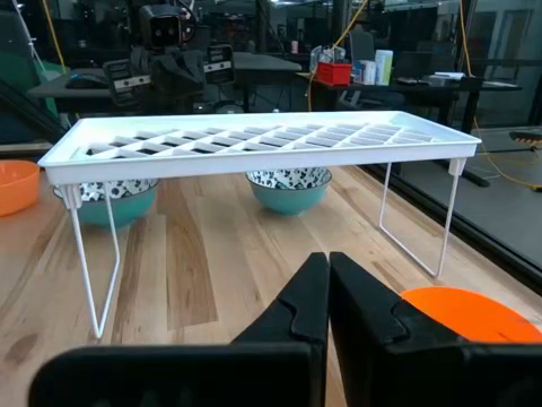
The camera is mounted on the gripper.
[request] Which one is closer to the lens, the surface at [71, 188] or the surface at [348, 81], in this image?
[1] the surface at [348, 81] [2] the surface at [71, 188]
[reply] [2]
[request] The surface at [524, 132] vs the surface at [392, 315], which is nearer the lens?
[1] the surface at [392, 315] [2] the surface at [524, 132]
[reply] [1]
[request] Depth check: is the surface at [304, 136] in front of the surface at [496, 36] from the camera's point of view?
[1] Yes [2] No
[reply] [1]
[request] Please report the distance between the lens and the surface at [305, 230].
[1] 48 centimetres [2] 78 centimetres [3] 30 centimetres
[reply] [1]
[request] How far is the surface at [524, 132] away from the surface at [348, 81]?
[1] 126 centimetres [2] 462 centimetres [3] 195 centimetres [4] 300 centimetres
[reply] [4]
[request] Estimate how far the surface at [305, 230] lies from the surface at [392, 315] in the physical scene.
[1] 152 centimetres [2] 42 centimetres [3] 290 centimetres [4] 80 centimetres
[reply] [2]
